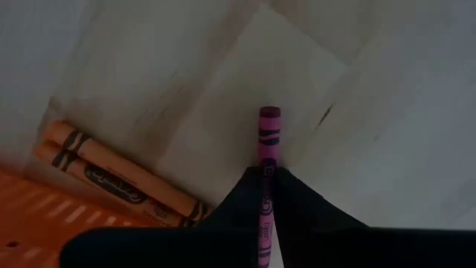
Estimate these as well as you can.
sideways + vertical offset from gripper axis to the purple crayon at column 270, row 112 Shift 0.1 centimetres right and 3.1 centimetres up.
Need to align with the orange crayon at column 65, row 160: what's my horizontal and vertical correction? Move the gripper 8.5 centimetres left and 1.0 centimetres up.
